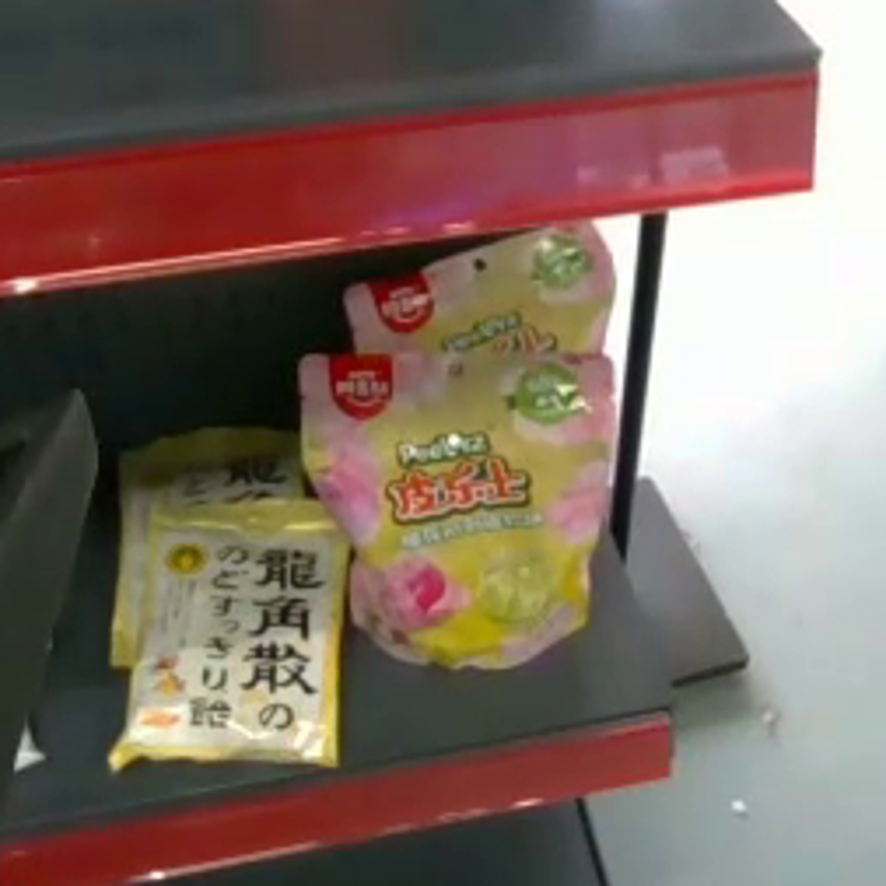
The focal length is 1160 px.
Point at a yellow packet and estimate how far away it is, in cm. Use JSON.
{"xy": [239, 670], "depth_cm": 70.6}
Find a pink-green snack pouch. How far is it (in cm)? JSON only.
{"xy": [457, 443], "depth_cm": 64.5}
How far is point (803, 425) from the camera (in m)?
1.62
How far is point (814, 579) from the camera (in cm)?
144.4
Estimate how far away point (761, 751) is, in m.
1.28
